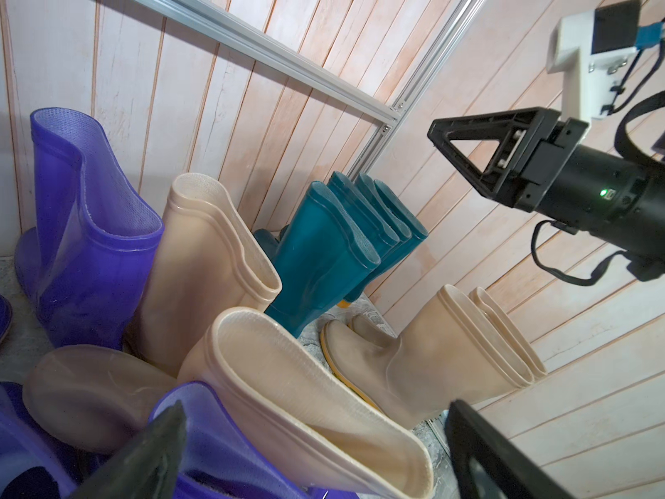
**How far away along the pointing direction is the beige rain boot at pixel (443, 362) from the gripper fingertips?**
25.2 centimetres from the fingertips.

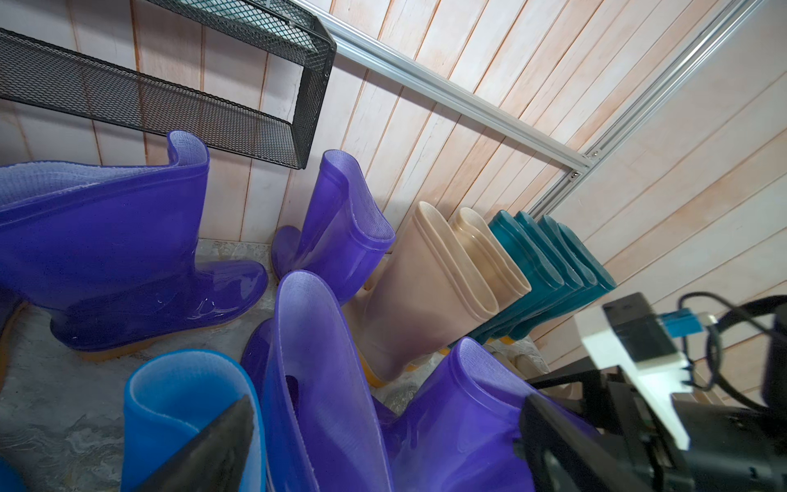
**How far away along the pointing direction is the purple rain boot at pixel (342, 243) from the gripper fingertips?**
21.5 centimetres from the fingertips.

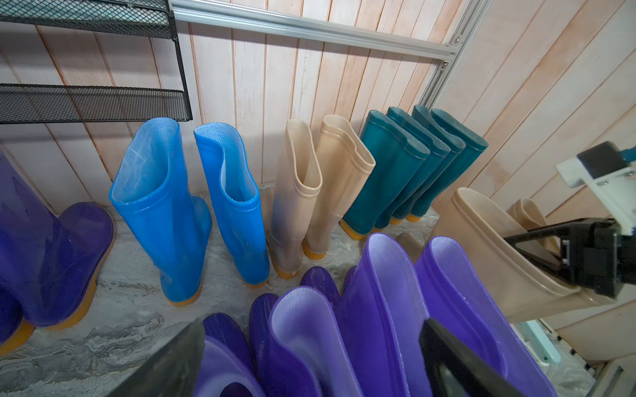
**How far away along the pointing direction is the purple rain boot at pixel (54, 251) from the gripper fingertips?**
19.9 centimetres from the fingertips.

